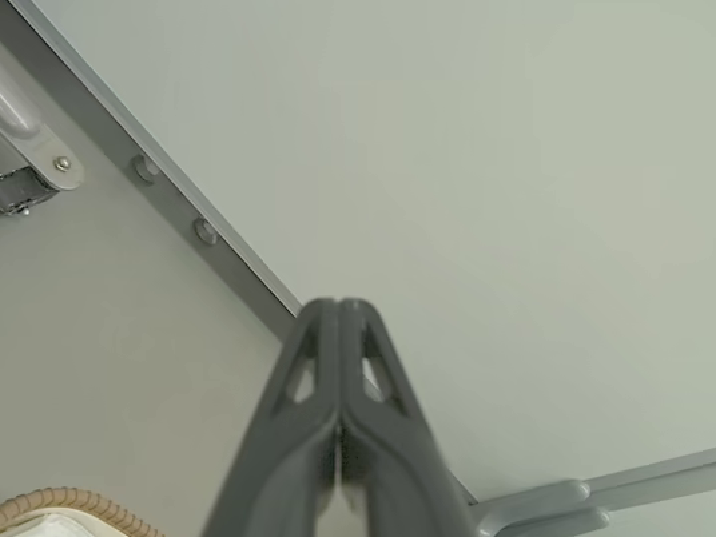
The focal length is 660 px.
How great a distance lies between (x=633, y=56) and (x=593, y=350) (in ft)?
1.114

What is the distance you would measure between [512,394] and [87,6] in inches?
25.40

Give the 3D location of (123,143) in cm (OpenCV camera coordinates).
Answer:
(-27.6, -14.9, 75.5)

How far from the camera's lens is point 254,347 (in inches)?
31.70

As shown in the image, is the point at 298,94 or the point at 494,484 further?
the point at 494,484

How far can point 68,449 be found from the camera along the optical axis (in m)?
0.546

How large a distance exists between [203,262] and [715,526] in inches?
31.07

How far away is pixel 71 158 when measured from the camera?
0.583 metres

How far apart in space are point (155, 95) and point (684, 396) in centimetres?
68.8

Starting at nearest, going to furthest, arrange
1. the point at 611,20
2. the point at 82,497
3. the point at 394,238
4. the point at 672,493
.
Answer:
the point at 82,497 → the point at 611,20 → the point at 394,238 → the point at 672,493

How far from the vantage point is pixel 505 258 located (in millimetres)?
702

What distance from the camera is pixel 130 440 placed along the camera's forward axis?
1.973 feet

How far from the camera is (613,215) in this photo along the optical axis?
2.150 ft

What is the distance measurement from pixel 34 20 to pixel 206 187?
23.5 cm

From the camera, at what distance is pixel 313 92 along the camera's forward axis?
2.043 feet

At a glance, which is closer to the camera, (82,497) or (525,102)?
(82,497)

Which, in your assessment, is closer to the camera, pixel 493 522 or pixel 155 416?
pixel 155 416

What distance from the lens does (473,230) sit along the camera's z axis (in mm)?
688

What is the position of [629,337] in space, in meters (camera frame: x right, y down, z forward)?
(0.305, 0.077, 0.740)

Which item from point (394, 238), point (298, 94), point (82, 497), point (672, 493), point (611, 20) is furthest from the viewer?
point (672, 493)

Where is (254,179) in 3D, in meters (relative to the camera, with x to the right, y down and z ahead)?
(-0.109, -0.096, 0.691)

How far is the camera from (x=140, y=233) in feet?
2.378

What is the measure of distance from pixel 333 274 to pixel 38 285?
1.036 ft
